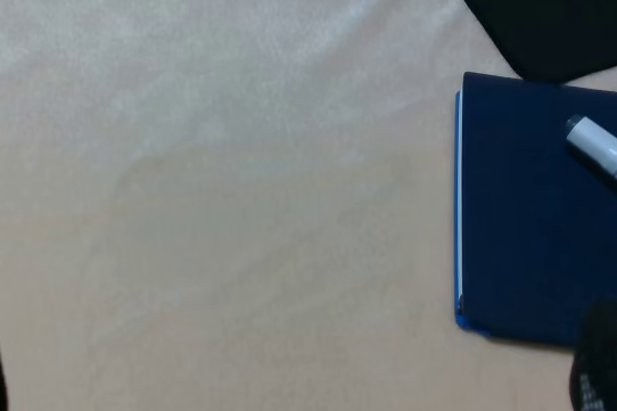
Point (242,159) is 0 cm above the table.
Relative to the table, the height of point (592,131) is 2 cm.
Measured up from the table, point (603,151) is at 2 cm.
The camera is 35 cm above the table.
